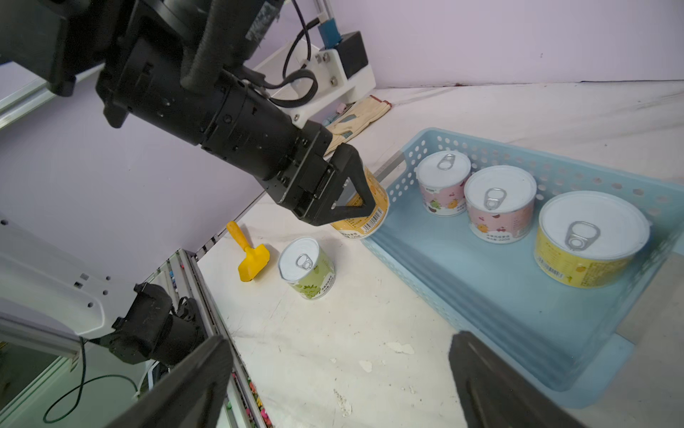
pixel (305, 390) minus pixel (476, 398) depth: 9 inches.
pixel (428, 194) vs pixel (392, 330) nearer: Pixel (392, 330).
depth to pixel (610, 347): 6 inches.
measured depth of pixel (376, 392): 11 inches.
